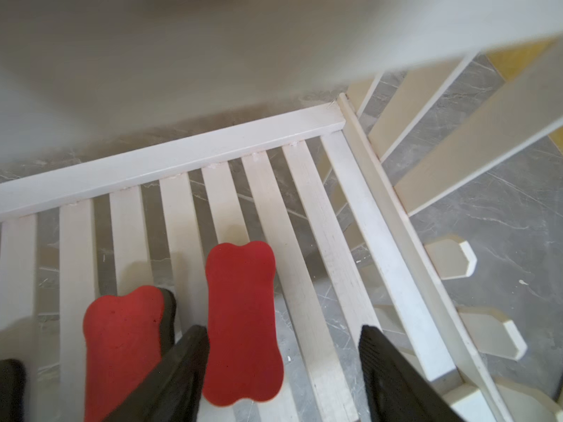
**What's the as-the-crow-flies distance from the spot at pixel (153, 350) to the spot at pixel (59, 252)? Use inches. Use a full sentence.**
In the real scene, the spot at pixel (153, 350) and the spot at pixel (59, 252) are separated by 3.6 in, point to point.

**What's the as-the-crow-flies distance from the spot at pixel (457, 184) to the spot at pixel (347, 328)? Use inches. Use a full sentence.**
In the real scene, the spot at pixel (457, 184) and the spot at pixel (347, 328) are separated by 3.9 in, point to point.

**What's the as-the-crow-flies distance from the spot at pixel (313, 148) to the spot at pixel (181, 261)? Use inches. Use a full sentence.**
In the real scene, the spot at pixel (313, 148) and the spot at pixel (181, 261) are separated by 4.8 in, point to point.

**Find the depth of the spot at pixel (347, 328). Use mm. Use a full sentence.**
In this image, the depth of the spot at pixel (347, 328) is roughly 148 mm.

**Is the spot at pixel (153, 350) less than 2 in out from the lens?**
no

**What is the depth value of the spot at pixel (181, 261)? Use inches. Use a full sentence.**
The spot at pixel (181, 261) appears at a camera distance of 5.9 in.

